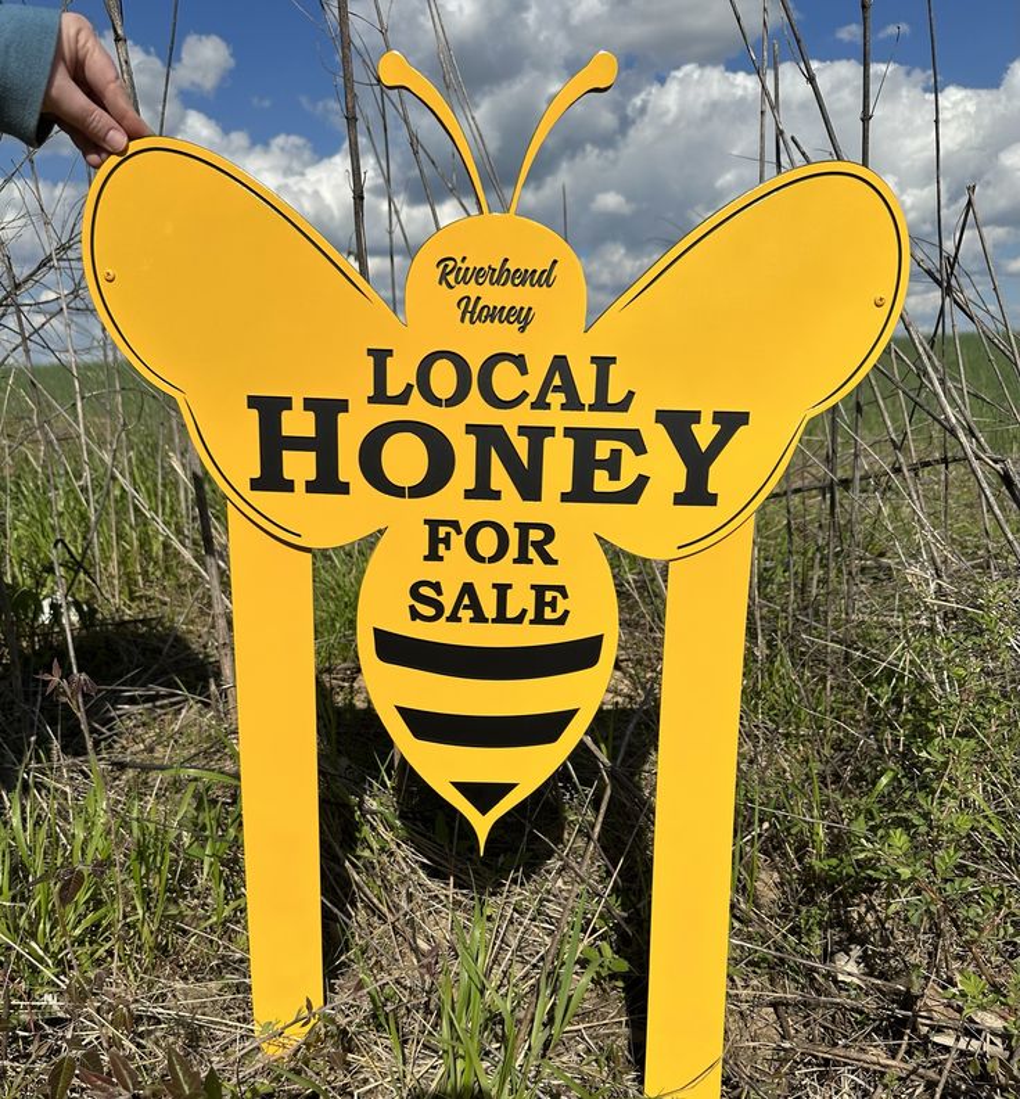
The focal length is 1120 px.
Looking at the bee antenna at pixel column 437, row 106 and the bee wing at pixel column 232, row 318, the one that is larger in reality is the bee wing.
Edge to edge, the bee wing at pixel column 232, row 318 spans 6.6 in.
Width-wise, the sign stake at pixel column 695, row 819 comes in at 2.2 in.
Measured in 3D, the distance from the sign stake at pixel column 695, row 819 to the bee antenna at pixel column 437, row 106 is 22.2 in.
